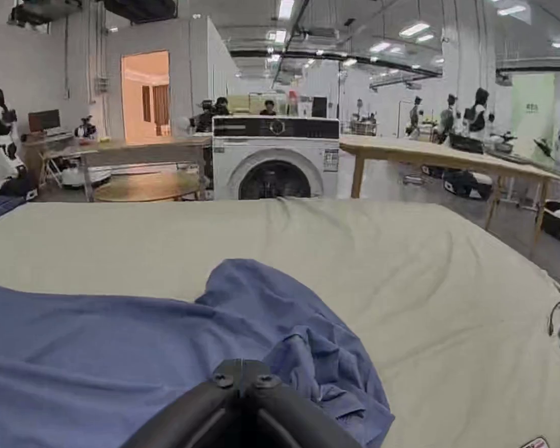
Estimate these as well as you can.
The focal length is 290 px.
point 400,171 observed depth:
497.4 centimeters.
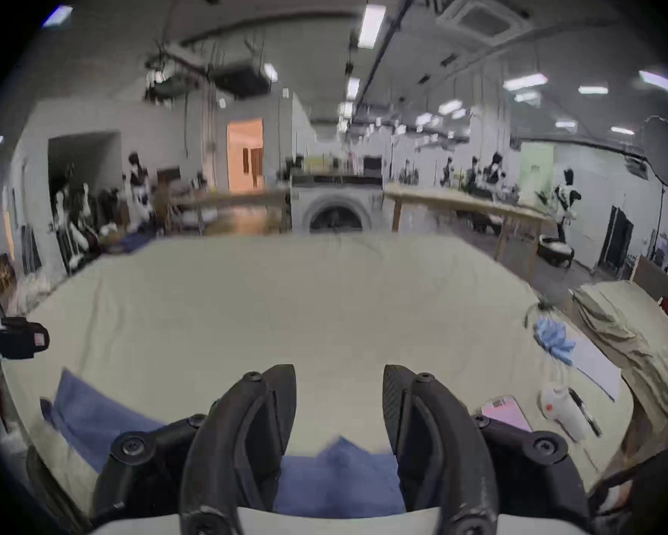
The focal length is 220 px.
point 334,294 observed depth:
52.4 centimeters.
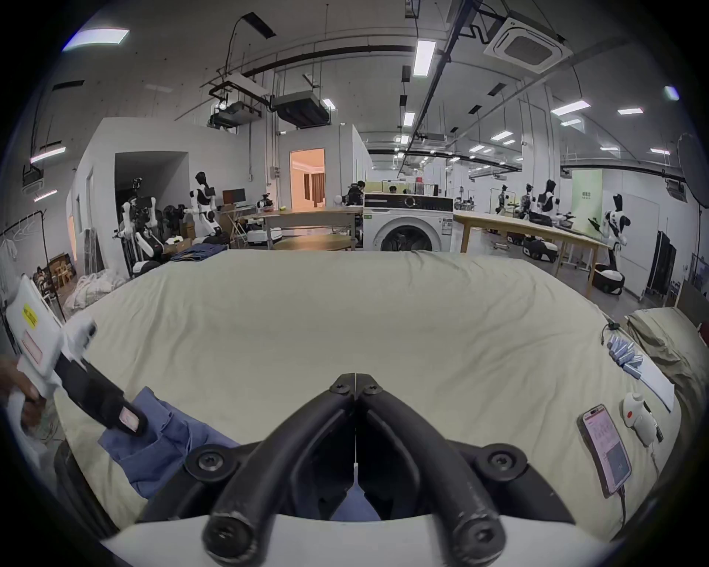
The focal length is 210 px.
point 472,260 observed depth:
80.5 centimeters.
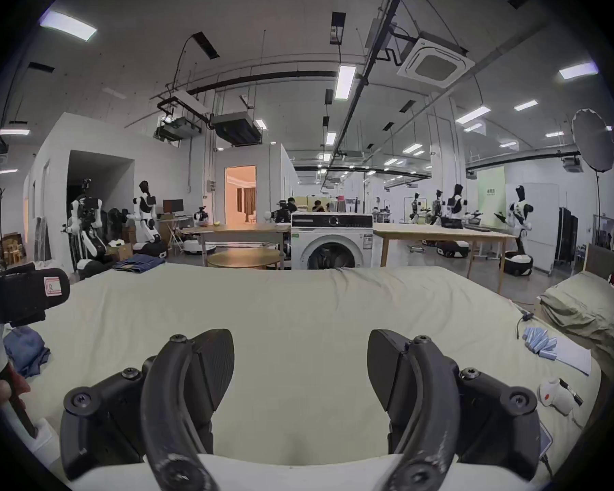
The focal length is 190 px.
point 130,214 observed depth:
264.5 centimeters.
